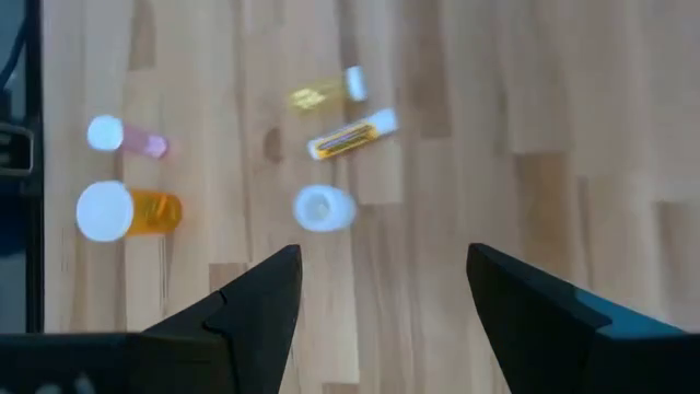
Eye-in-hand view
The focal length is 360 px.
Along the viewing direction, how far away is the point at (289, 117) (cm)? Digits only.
30.9
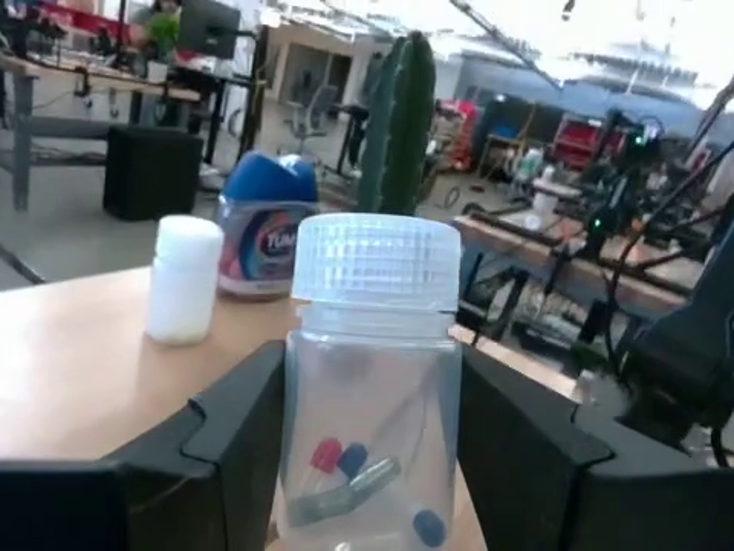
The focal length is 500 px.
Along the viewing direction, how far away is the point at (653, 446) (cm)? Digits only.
6.6
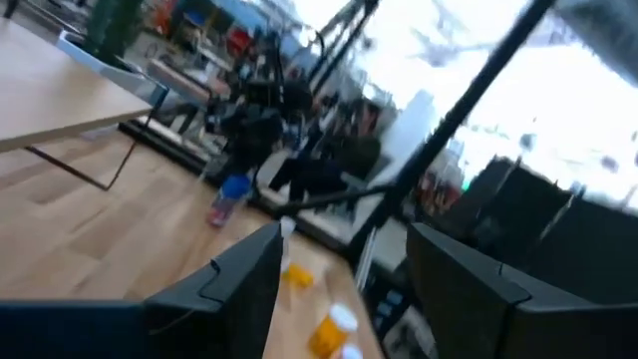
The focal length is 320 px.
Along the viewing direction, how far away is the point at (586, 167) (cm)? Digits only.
314.8
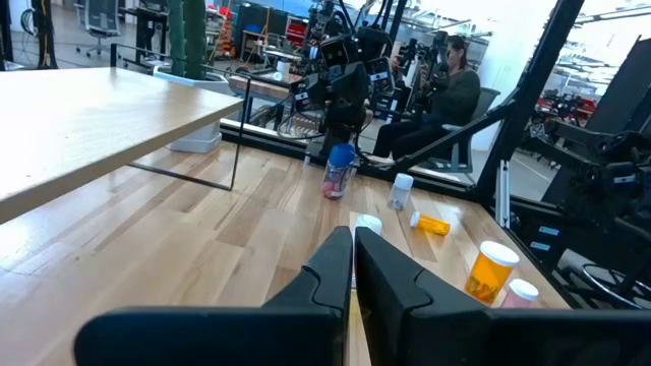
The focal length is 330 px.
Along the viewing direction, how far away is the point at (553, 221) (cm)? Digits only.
76.4
